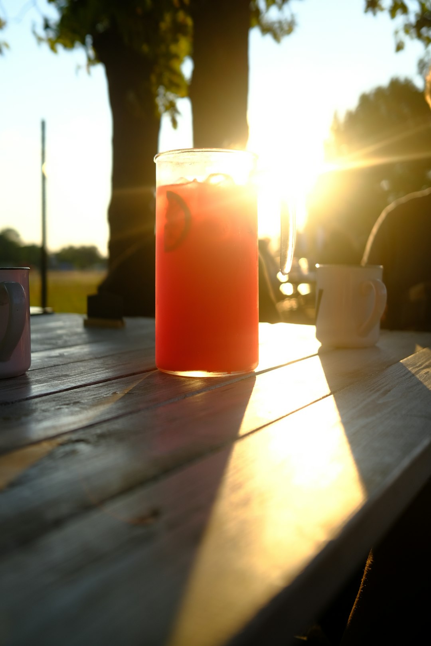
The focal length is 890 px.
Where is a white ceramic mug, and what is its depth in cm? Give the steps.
Location: (349, 305)
Endpoints: (346, 347), (351, 265)
Size in pixels = sqrt((351 - 346)^2 + (347 - 265)^2) = 82 px
True size ≈ 9.2 cm
Depth = focal length * true size / size in pixels = 890 * 9.2 / 82 = 99.9 cm
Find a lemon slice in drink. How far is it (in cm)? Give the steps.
Location: (176, 221)
Endpoints: (172, 251), (177, 193)
Size in pixels = sqrt((177 - 172)^2 + (251 - 193)^2) = 58 px
True size ≈ 5.4 cm
Depth = focal length * true size / size in pixels = 890 * 5.4 / 58 = 82.9 cm
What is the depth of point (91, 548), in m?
0.565
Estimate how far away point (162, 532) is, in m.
0.577
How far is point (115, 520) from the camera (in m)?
0.584
